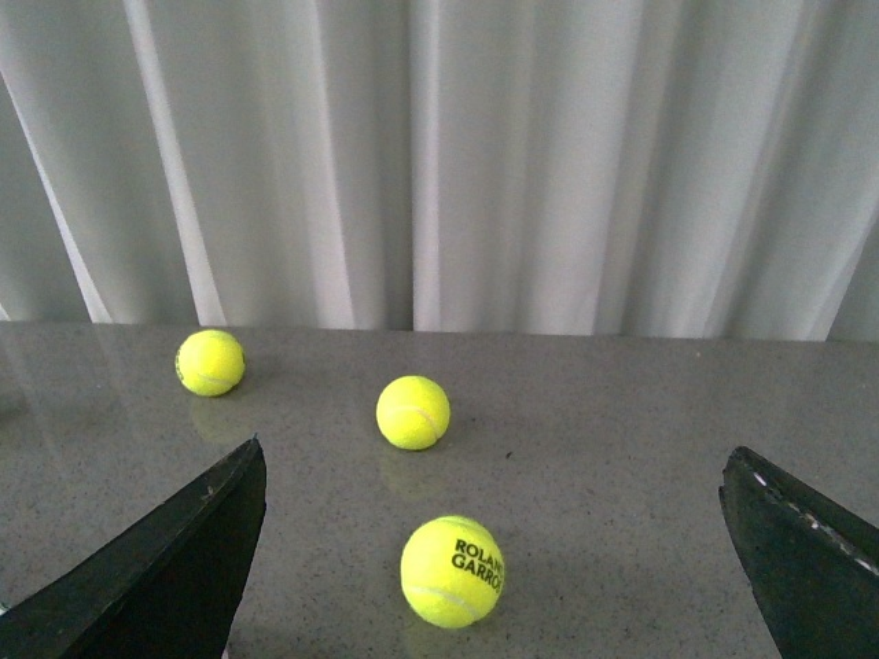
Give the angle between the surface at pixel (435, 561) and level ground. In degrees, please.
36

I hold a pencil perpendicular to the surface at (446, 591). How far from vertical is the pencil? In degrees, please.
61

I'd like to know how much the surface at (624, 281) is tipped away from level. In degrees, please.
88

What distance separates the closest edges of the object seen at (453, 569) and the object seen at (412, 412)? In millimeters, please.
129

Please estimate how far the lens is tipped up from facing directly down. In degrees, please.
61

